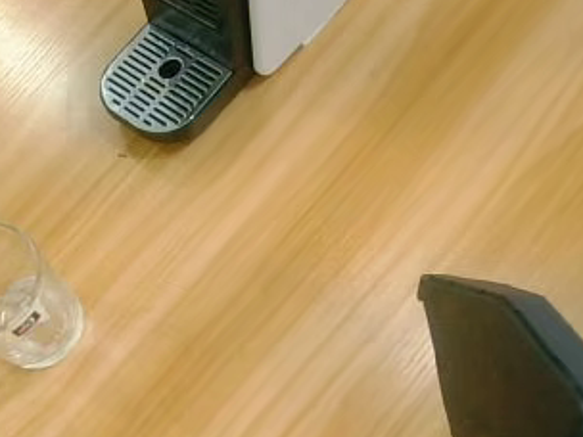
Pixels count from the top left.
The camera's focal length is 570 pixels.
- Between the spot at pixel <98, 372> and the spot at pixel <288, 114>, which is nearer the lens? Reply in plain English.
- The spot at pixel <98, 372> is nearer the lens.
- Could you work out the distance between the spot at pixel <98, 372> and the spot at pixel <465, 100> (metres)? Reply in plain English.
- Around 0.322 m, point to point.
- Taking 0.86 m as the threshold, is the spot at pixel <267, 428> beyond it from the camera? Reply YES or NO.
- NO
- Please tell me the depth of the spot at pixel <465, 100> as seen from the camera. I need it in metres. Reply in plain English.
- 0.456 m, roughly.
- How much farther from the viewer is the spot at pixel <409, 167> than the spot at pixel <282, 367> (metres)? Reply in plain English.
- 0.069 m behind.
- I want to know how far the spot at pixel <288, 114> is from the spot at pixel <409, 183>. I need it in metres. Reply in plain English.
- Best guess: 0.103 m.
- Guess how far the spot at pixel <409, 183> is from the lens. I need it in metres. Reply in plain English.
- About 0.425 m.
